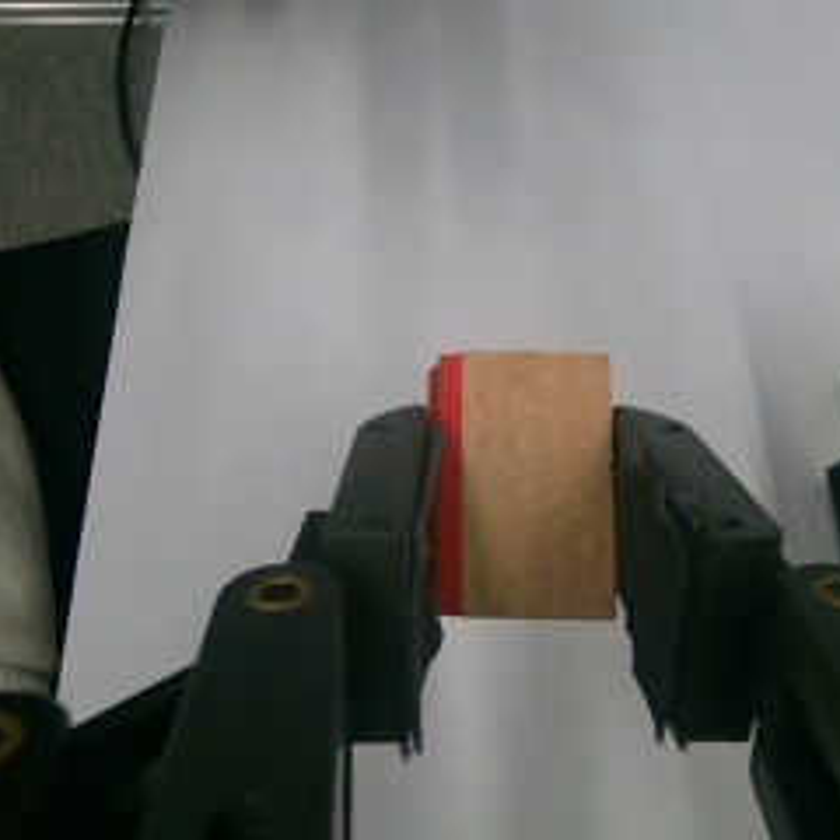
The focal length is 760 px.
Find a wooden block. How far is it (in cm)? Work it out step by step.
Position in the image: (519, 404)
Edge pixels: (520, 353), (526, 616)
Size in pixels = √((526 − 520)² + (616 − 353)²) = 263 px
True size ≈ 3.0 cm
Distance = focal length × true size ÷ size in pixels = 760 × 3.0 ÷ 263 = 8.7 cm
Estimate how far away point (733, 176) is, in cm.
19.8
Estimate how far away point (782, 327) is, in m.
0.183
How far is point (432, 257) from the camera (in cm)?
19.0
